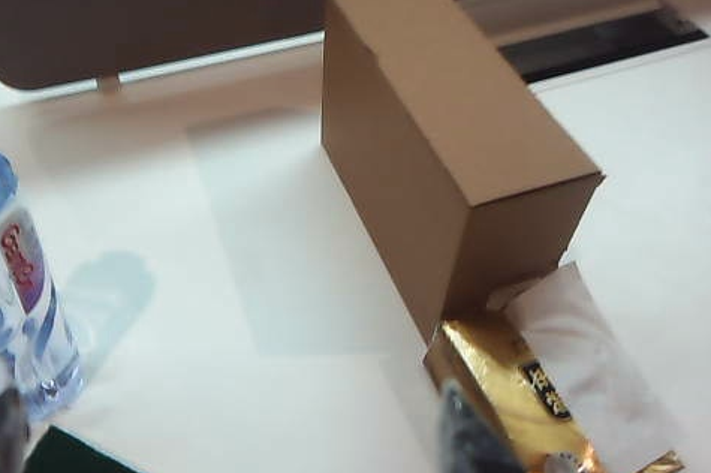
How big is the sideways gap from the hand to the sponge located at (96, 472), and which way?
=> Left 12 cm
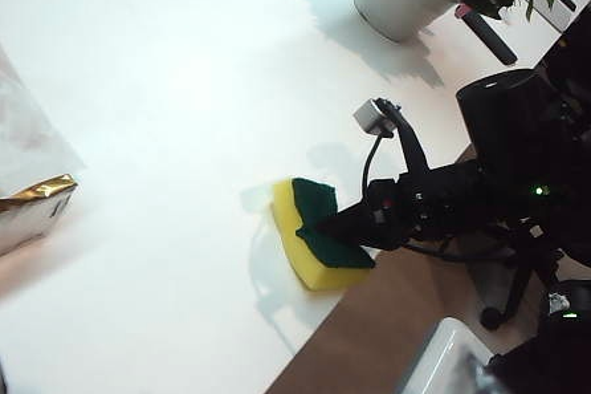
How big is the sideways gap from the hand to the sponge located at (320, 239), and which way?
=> Right 4 cm
